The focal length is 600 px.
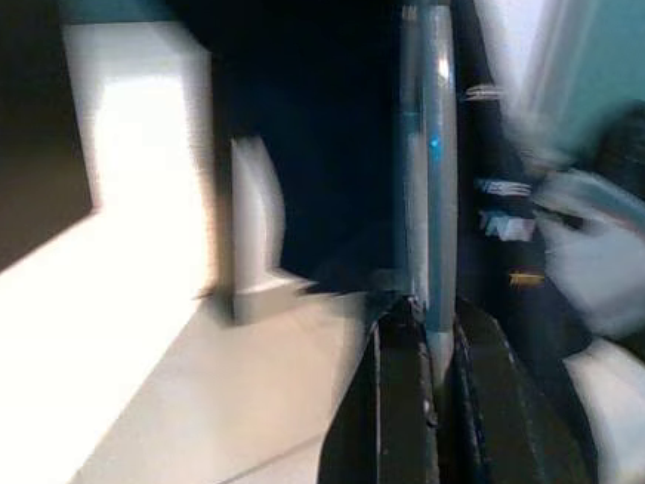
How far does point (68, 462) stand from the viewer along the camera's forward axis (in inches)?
40.18

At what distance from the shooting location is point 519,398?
7.2 cm

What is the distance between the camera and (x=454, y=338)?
83mm

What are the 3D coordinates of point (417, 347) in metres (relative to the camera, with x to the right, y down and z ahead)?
(0.013, 0.015, 0.083)

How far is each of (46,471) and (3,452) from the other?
8.0 cm

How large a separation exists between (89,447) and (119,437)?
1.86 inches

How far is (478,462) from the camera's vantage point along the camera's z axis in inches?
2.57

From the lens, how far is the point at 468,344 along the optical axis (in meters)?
0.081

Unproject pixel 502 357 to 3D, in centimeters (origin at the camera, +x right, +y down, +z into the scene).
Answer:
(2.4, 1.5, 7.8)

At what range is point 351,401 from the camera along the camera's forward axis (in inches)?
3.07

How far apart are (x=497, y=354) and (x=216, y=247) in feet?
3.699

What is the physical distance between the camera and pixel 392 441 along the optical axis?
6.9 centimetres

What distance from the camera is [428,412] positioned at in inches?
2.88

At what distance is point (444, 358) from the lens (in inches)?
3.33

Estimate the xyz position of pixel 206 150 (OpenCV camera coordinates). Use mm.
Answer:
(-201, -160, 1066)
